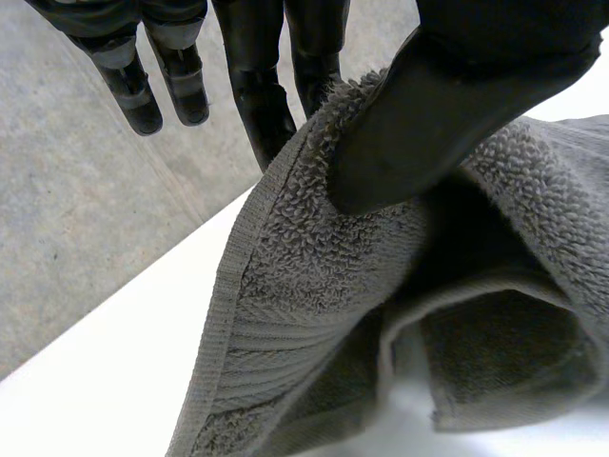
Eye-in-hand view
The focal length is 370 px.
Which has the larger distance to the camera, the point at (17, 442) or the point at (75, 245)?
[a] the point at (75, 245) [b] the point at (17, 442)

[a] the point at (75, 245)

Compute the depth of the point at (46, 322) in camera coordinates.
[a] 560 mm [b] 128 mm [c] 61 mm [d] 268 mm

[a] 560 mm

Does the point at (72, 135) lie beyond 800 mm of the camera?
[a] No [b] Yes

[a] No

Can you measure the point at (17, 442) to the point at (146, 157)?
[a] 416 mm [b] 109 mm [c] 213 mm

[a] 416 mm

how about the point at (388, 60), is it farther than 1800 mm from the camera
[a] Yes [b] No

[b] No

